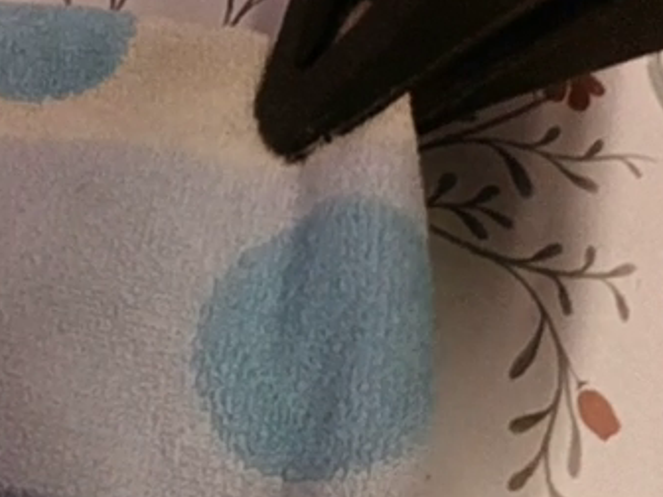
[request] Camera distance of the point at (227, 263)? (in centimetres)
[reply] Roughly 11.3 cm from the viewpoint.
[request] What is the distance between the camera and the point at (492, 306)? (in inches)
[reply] The depth is 4.9 in.
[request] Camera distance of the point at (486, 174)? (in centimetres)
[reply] 13.6 cm, roughly.
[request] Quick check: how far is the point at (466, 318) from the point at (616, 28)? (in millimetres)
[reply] 58 mm or so.
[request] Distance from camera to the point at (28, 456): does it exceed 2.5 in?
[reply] Yep
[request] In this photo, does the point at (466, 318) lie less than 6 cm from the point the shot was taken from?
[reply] Nope
